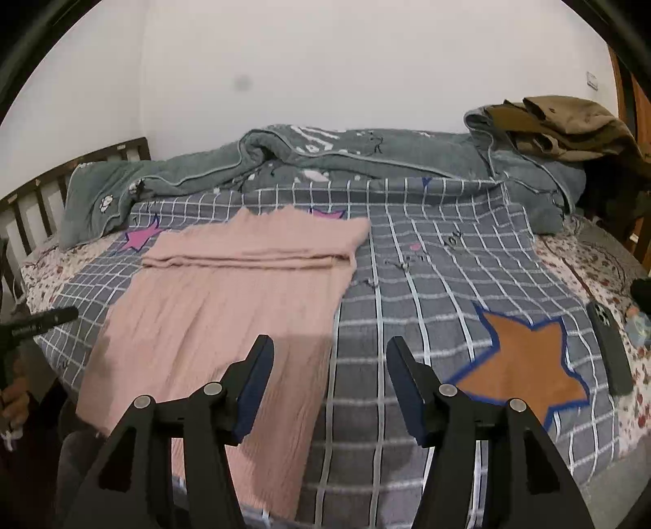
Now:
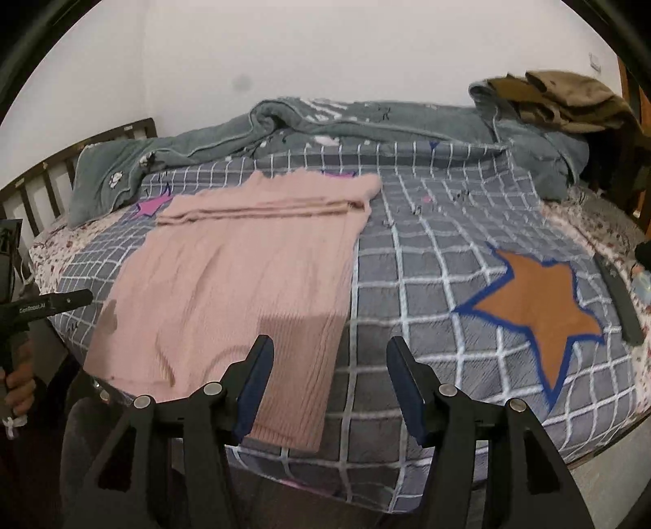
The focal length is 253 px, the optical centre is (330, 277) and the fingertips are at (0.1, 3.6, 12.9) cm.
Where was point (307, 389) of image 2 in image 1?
[286, 460]
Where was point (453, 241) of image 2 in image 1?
[439, 305]
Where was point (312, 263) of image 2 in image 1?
[293, 331]
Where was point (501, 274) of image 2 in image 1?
[485, 347]
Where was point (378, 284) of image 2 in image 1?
[356, 361]
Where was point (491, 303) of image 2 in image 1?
[473, 381]
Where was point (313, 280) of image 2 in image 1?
[293, 353]
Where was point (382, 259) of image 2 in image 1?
[362, 331]
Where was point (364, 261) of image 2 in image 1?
[344, 333]
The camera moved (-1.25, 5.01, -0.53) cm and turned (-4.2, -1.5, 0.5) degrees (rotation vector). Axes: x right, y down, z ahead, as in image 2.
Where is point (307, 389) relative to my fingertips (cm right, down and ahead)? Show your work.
Match in image 1: (286, 460)
Lens distortion: too large to triangulate
Depth by eye ≈ 15.3 cm
Right of the camera ≈ -1.5 cm
Down from the camera ≈ 7.3 cm
From the fingertips = (right, down, depth) − fingertips = (-1.5, 7.3, 15.3) − (0.1, 3.6, 12.9) = (-1.6, 3.7, 2.4) cm
If I closed now, would that point be between the fingertips? no
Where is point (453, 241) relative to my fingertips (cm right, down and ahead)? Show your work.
Match in image 1: (439, 305)
Lens distortion: too large to triangulate
Depth by eye ≈ 25.1 cm
Right of the camera ≈ 13.4 cm
Down from the camera ≈ -4.0 cm
From the fingertips = (right, down, depth) − fingertips = (13.4, -4.0, 25.1) − (0.1, 3.6, 12.9) = (13.3, -7.6, 12.2) cm
If I closed now, would that point be between the fingertips? no
